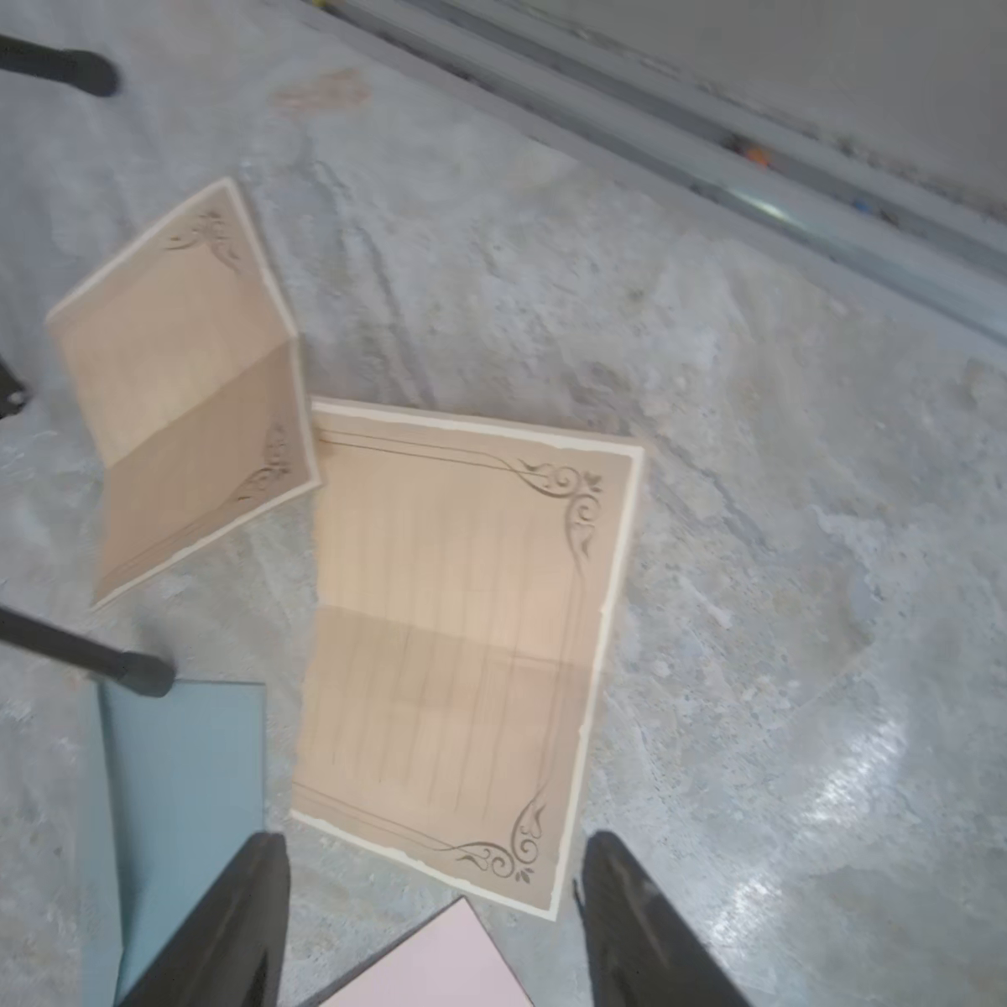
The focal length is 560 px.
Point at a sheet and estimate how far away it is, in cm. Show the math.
Pixel: (472, 519)
Endpoints: (315, 641), (597, 680)
Apparent size = √((597 - 315)² + (680 - 641)²) = 285 px
True size ≈ 12.9 cm
Depth = focal length · true size / apparent size = 560 · 12.9 / 285 = 25.3 cm
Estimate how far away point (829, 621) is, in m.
0.209
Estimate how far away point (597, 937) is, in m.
0.085
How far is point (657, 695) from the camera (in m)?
0.225
